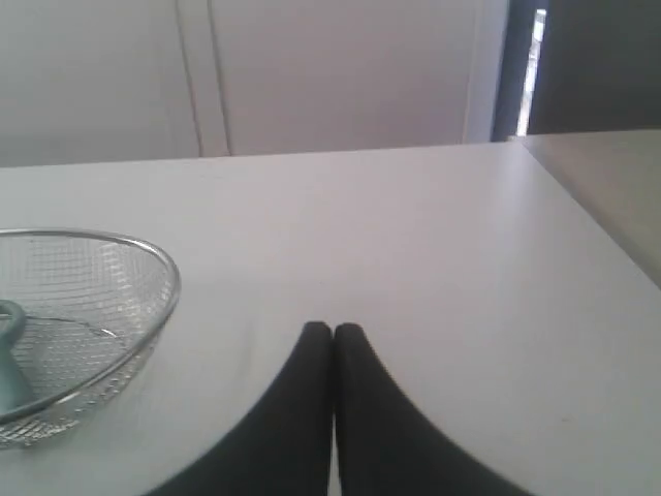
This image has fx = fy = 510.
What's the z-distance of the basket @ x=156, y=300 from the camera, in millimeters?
Depth: 374 millimeters.
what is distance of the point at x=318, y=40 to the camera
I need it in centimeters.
Close to 107.3 centimeters.
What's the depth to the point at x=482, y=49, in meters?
The point at x=482, y=49 sits about 1.096 meters away.
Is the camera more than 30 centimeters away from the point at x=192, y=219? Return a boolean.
True
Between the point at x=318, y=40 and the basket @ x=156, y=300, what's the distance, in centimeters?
That's roughly 83.4 centimeters.
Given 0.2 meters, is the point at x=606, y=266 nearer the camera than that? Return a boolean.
False
